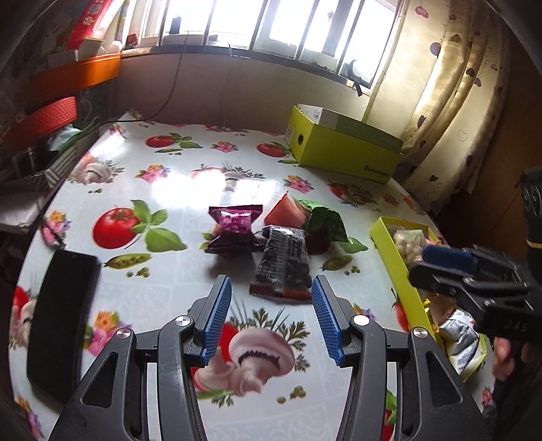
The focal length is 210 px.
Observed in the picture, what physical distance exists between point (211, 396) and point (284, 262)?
145mm

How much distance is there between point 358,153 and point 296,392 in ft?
1.478

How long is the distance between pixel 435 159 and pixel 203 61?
0.967 m

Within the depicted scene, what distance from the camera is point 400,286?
23.0 centimetres

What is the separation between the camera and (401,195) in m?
0.476

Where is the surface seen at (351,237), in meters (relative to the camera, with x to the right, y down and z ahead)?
(0.122, 0.015, 0.293)

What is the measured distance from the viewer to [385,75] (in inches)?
16.73

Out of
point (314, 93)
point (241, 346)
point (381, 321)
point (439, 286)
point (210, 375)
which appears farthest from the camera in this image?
point (314, 93)

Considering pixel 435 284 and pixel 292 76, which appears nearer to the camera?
pixel 435 284

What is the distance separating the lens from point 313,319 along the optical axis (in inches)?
7.47

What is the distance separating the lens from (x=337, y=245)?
0.898ft

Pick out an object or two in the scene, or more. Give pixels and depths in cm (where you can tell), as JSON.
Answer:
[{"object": "black packet", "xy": [283, 263], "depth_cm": 20.9}, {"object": "black phone", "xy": [61, 315]}, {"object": "tray", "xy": [389, 251], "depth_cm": 26.3}, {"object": "yellow-green box", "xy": [342, 144], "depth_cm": 39.5}, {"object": "green packet", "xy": [322, 221], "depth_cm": 25.7}, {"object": "purple packet", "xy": [234, 229], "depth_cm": 20.8}]

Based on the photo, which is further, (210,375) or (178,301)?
(178,301)

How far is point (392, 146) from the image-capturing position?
1.340 ft

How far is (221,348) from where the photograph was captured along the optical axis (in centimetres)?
15.0

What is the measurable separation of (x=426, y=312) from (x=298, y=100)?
2.077 ft

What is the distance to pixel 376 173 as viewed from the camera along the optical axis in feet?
1.523

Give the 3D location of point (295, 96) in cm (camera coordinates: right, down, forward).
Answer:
(8.1, -40.5, 55.0)
